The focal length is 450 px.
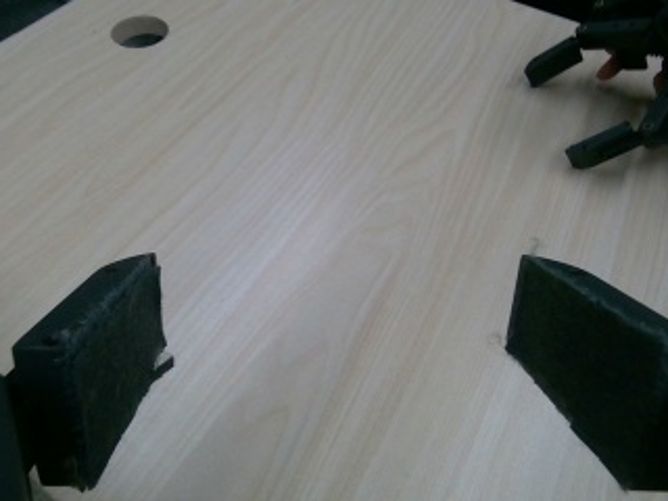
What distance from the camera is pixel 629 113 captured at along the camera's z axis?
38.6 cm

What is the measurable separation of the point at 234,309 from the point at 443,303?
12.2 centimetres

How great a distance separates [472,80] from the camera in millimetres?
391

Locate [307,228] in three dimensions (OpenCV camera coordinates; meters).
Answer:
(-0.017, -0.014, 0.290)

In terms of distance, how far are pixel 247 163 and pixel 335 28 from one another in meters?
0.183

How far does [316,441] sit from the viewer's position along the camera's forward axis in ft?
0.730

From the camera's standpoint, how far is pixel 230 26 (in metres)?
0.400

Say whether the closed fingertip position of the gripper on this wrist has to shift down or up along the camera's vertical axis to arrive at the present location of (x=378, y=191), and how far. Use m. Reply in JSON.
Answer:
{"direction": "up", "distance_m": 0.048}

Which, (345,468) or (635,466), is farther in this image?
(345,468)

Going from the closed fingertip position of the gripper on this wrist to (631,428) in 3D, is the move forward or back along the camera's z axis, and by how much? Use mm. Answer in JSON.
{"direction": "back", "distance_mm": 42}

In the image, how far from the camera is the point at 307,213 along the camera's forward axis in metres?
0.297

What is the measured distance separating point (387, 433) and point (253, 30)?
1.146ft

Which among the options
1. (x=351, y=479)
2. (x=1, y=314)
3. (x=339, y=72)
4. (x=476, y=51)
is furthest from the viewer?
(x=476, y=51)

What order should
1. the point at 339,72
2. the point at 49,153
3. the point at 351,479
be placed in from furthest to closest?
1. the point at 339,72
2. the point at 49,153
3. the point at 351,479

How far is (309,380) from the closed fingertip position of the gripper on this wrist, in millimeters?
139

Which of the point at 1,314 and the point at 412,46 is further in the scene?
the point at 412,46

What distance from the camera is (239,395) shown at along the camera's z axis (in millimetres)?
229

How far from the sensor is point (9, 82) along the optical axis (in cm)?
33.4

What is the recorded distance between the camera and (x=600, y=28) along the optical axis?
352 mm

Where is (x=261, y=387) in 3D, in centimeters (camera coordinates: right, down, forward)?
(-3.8, 7.1, 23.3)

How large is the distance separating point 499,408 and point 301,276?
0.420 ft

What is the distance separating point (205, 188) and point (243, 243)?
51 millimetres

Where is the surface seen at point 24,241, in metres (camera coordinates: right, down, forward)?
(-0.190, -0.006, 0.262)

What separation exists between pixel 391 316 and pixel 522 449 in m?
0.092

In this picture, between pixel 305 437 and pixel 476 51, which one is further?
pixel 476 51

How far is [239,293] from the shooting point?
0.260 metres

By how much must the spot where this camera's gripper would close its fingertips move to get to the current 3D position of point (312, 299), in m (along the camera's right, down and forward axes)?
(-0.013, 0.021, 0.150)
